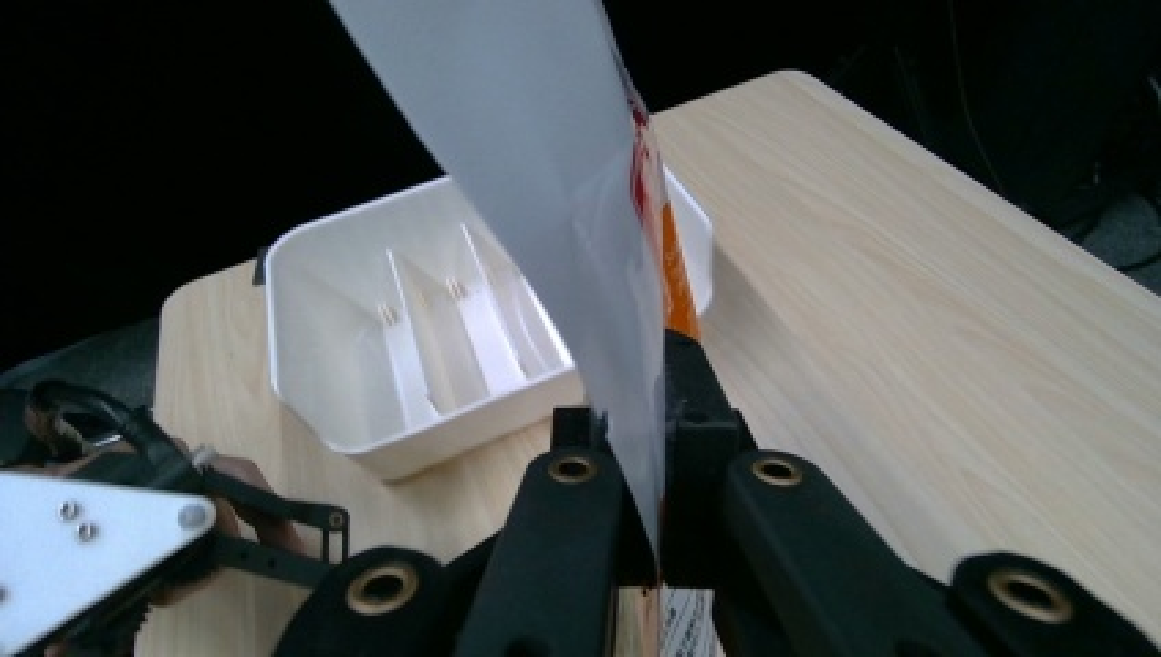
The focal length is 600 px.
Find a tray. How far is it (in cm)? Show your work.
Pixel: (329, 316)
Endpoints: (352, 209), (456, 454)
Size in pixels = sqrt((456 - 352)**2 + (454 - 209)**2) = 266 px
Actual size ~ 15.9 cm
Distance from the camera = focal length * actual size / size in pixels = 600 * 15.9 / 266 = 35.9 cm
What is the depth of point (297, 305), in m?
0.348
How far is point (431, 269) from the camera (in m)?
0.402
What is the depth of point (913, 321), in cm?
36.5
